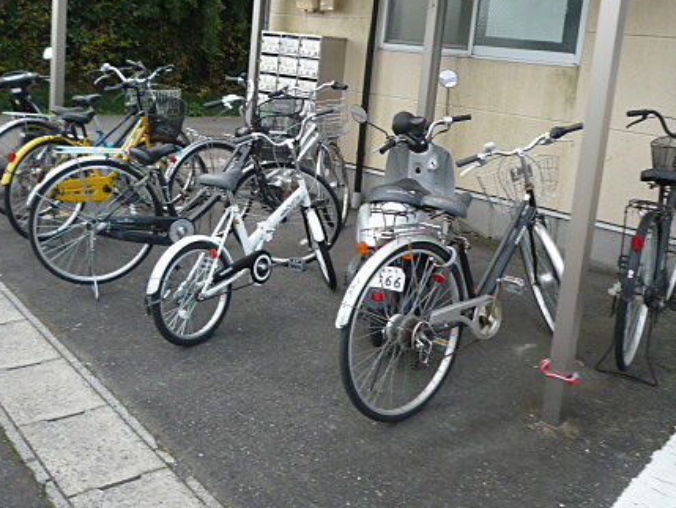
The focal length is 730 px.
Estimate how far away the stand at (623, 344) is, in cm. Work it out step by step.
Opposite edges: (644, 303), (644, 384)
True size ≈ 35.7 cm
Size in the image = 384 − 303 = 81 px
Distance = focal length × true size / size in the image = 730 × 35.7 / 81 = 321.7 cm
